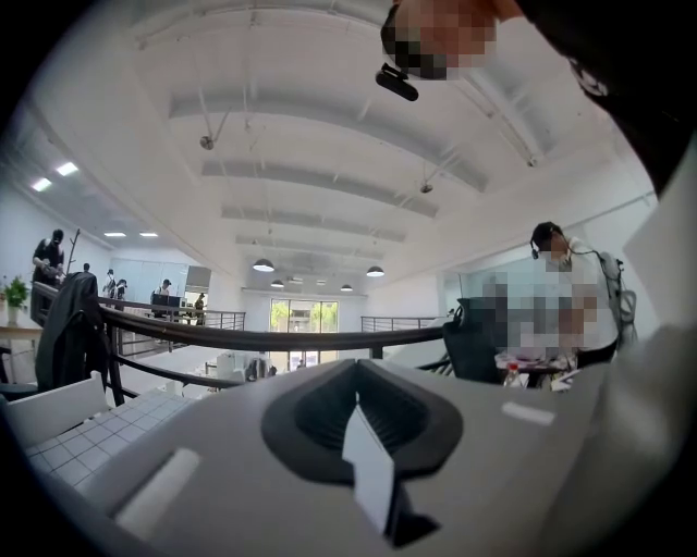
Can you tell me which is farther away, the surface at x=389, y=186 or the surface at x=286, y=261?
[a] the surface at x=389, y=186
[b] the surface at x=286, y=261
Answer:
b
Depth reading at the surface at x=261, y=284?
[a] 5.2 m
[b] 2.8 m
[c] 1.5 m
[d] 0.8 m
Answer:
a
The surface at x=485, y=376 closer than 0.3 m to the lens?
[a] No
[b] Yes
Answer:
a
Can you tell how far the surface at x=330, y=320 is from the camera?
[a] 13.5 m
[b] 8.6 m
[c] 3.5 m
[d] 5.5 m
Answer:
d
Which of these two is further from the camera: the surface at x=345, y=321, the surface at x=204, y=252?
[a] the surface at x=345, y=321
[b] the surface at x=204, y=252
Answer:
a
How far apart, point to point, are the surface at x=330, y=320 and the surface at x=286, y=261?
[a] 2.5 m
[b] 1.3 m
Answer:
a
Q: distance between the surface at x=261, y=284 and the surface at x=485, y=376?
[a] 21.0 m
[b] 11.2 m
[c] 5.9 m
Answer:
c
